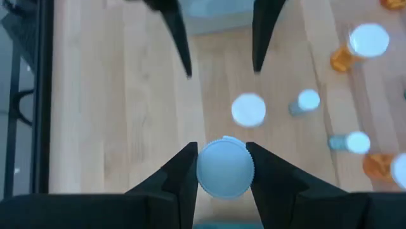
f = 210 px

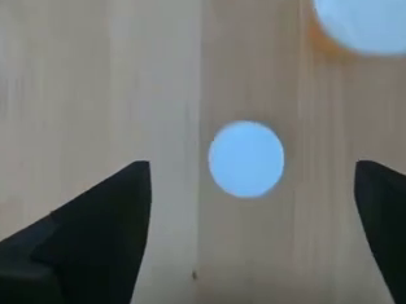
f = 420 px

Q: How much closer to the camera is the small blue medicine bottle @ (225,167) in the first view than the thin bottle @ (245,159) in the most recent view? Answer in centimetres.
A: 5.1 cm.
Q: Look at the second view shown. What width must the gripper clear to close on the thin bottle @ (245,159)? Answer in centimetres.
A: 2.6 cm.
